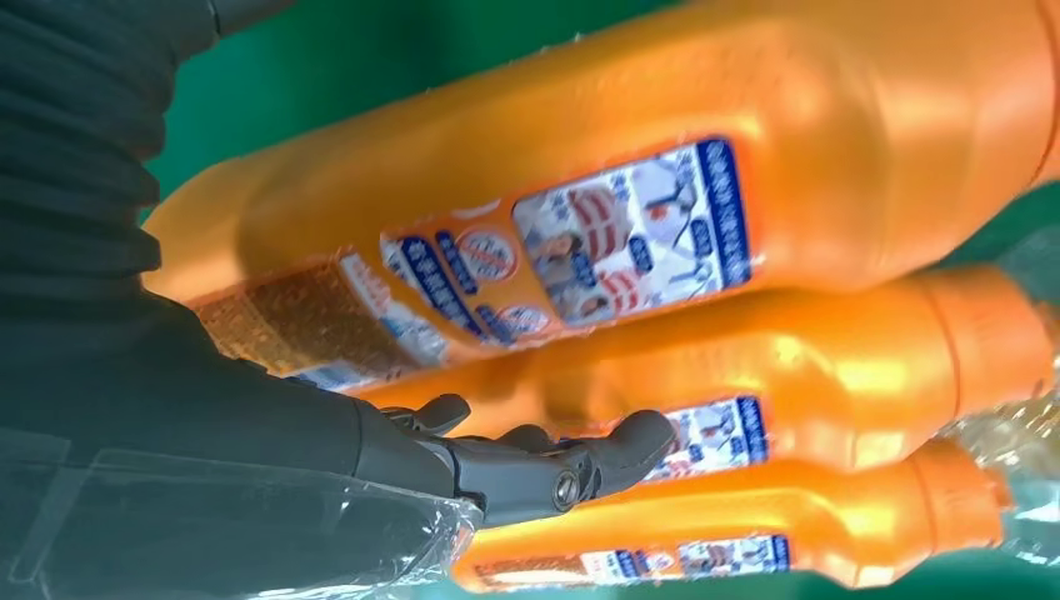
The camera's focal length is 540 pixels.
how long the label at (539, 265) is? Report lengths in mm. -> approx. 83 millimetres
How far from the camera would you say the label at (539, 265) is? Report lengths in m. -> approx. 0.14 metres
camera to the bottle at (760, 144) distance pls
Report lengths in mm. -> approx. 117 millimetres
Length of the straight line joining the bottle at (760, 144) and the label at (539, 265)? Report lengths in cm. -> approx. 6 centimetres
